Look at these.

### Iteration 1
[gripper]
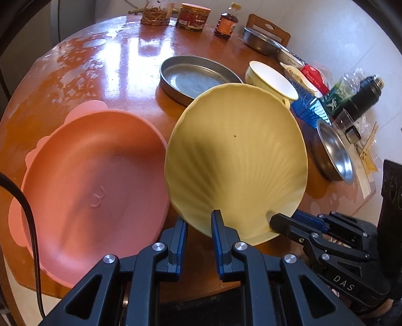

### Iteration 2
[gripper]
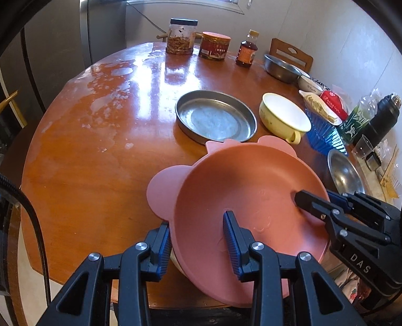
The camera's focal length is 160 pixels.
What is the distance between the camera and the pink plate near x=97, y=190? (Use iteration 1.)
4.7 inches

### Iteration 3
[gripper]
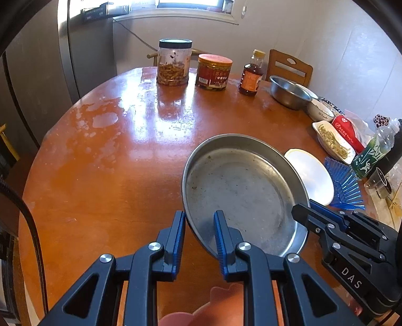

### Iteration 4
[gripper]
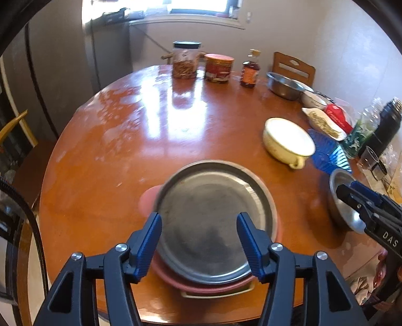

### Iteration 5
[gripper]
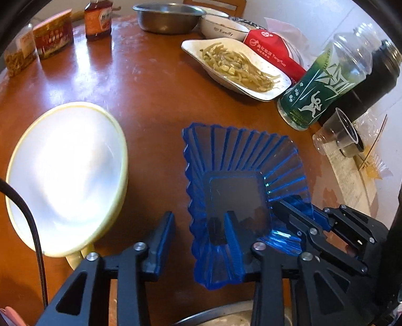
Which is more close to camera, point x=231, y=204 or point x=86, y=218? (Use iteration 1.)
point x=86, y=218
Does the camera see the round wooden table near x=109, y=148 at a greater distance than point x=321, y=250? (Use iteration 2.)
yes
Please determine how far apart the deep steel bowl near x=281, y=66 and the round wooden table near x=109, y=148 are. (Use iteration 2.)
23.0 inches
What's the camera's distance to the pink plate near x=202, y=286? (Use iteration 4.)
5.0 inches
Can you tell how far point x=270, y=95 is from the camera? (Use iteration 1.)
5.3 inches
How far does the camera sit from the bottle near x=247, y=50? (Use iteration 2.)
17.5 inches
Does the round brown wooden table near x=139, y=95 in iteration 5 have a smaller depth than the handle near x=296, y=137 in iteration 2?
yes
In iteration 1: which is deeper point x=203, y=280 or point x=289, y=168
point x=289, y=168
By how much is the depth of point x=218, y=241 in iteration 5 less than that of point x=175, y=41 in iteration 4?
36.1 inches
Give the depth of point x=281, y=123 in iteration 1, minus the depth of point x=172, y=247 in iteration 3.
2.9 inches
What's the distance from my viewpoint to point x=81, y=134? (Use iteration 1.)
4.9 inches
